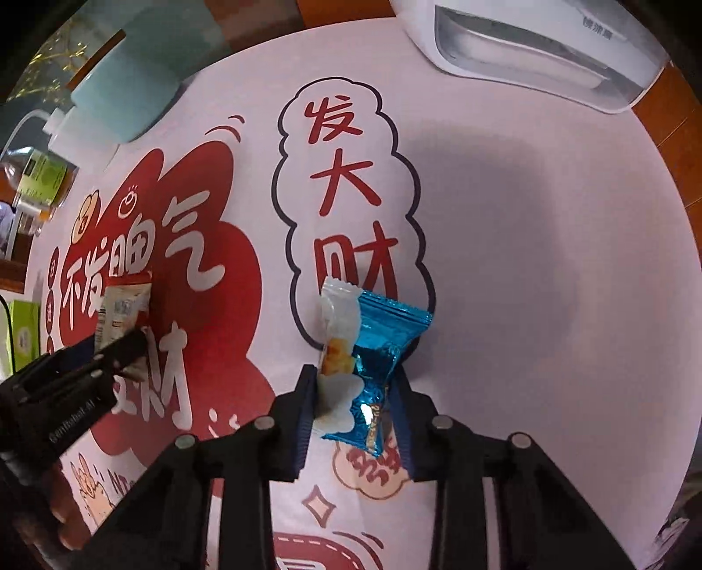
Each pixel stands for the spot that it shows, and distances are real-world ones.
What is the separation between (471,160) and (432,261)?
0.076m

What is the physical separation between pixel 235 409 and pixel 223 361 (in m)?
0.030

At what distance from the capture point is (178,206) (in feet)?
0.538

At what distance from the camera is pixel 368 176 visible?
0.146 meters

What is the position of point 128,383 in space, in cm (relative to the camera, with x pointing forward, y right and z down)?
(15.2, -18.0, 6.6)

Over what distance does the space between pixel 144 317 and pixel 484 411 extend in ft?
0.738

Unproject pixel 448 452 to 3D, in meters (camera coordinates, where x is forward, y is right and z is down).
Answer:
(0.066, 0.028, 0.044)

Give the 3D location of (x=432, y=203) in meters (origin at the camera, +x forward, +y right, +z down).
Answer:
(0.139, 0.045, -0.055)

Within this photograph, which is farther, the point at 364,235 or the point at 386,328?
the point at 364,235

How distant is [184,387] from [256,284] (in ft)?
0.282

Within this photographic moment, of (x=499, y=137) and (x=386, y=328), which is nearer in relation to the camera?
(x=386, y=328)

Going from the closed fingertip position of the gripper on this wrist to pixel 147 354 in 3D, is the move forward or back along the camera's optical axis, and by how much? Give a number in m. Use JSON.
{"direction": "forward", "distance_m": 0.020}

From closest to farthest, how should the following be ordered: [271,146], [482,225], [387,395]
[387,395], [482,225], [271,146]

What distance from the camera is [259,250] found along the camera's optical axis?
0.488 feet

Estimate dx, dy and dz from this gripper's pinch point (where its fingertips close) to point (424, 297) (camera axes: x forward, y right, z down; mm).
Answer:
(4, 36, -39)

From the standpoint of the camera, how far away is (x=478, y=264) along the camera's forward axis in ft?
0.432

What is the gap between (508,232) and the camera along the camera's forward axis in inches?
5.16

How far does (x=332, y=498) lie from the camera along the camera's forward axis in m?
0.124

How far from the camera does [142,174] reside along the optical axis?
0.590 feet

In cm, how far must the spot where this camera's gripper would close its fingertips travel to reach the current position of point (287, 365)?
3.7

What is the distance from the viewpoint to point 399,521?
0.117 m

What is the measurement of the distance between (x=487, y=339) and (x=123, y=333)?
227mm

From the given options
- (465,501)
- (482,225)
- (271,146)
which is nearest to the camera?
(465,501)

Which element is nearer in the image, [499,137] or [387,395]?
[387,395]

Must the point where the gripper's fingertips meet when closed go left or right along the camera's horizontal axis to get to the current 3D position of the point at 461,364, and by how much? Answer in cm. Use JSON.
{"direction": "right", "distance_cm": 5.5}

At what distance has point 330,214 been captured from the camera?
0.146 m

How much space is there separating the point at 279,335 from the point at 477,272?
0.365 feet
